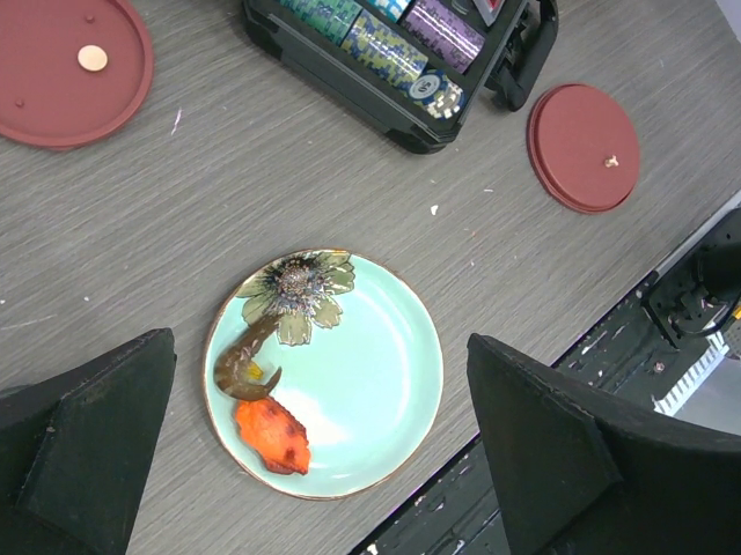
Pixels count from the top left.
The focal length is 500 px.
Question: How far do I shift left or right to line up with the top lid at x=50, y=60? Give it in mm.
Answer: Looks like 212 mm to the left.

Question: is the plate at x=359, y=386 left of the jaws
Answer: no

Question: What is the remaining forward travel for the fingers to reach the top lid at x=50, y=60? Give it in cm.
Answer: 29.4 cm more.

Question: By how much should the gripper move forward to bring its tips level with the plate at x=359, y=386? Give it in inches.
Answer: I'd say 4.7 in.

